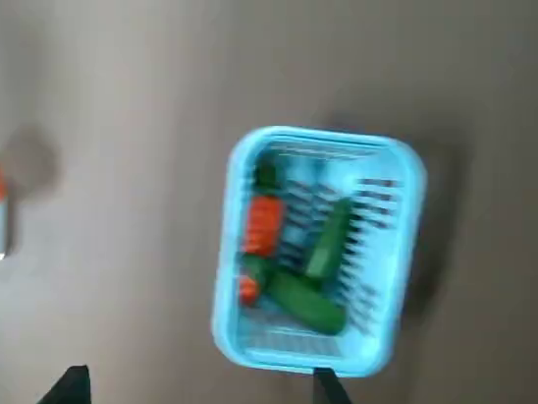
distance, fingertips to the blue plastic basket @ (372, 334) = 0.350 meters.
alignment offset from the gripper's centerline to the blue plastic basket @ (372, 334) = Right by 0.182 meters, down by 0.093 meters.
